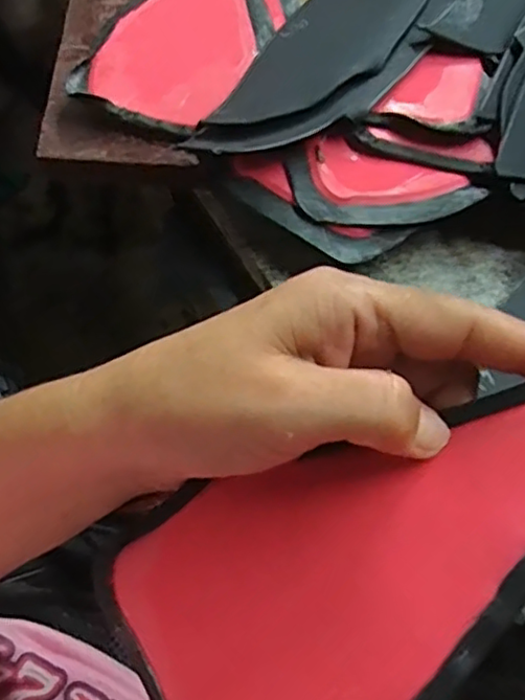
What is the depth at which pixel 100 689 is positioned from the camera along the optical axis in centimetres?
30.7

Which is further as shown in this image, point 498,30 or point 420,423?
point 498,30

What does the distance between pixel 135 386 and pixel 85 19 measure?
0.302 meters

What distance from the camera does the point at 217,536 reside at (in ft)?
0.672

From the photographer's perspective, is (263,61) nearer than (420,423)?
No

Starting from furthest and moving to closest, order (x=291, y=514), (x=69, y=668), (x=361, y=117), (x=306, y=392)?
(x=361, y=117)
(x=69, y=668)
(x=291, y=514)
(x=306, y=392)

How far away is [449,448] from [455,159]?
205 mm

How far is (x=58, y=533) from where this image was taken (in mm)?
243

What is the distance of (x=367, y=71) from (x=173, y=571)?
271mm

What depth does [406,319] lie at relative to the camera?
18.7cm

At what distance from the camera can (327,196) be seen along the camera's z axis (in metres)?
0.339

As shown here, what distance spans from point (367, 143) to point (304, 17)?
0.096m

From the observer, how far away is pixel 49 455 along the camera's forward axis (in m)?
0.206

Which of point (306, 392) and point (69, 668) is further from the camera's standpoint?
point (69, 668)

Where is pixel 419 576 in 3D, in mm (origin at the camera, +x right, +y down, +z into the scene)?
(44, 63, 182)

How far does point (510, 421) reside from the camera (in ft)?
0.617

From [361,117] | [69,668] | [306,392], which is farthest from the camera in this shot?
[361,117]

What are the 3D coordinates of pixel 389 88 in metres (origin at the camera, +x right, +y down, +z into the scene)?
(0.067, -0.138, 0.350)

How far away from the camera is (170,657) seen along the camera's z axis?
19.9cm

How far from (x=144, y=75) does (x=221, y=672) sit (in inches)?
12.14

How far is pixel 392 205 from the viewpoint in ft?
1.103

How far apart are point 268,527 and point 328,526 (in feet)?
0.063

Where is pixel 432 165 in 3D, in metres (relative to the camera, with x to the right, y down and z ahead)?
(0.089, -0.096, 0.346)
